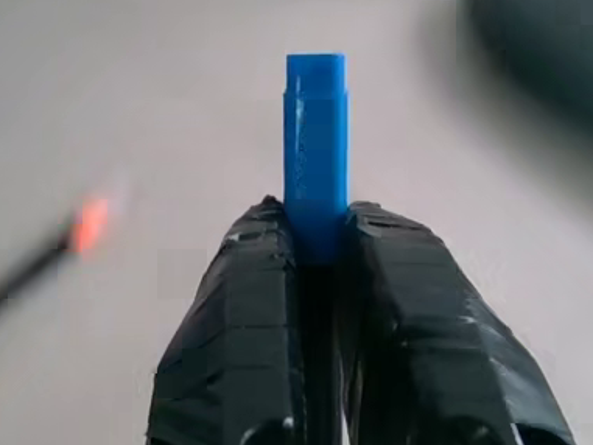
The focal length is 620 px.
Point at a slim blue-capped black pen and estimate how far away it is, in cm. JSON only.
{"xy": [313, 157], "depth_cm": 9.1}
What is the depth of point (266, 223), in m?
0.091
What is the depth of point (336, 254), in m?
0.090
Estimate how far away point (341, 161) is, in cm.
9.2
